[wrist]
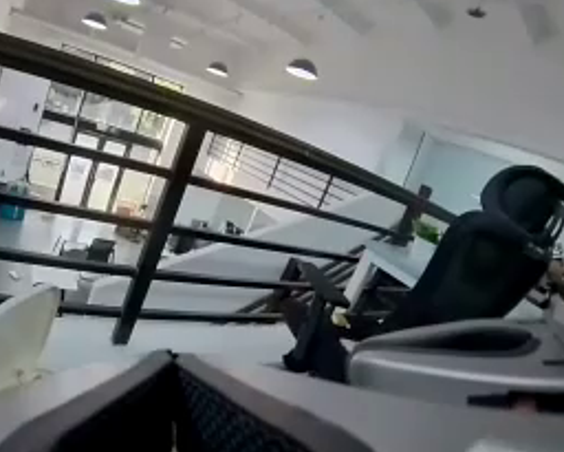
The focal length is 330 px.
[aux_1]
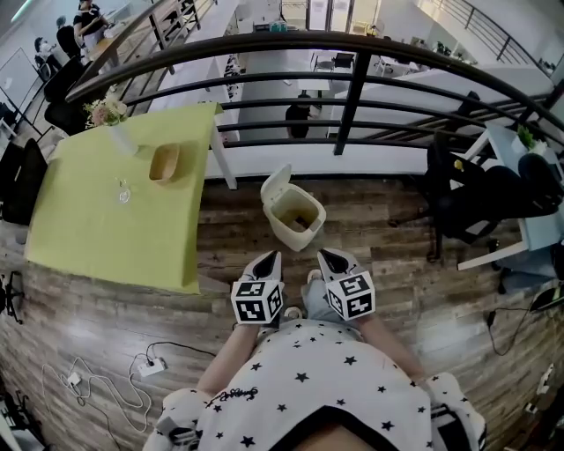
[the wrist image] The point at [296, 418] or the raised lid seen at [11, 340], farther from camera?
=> The raised lid seen at [11, 340] is further.
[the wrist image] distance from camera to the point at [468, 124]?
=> About 4.945 m from the camera.
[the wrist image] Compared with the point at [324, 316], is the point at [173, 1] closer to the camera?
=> Nope.
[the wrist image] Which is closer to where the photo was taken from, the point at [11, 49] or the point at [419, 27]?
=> the point at [11, 49]
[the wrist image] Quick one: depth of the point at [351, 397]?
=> Maybe 0.084 m.
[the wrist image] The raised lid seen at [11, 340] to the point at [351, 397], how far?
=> Roughly 0.567 m.
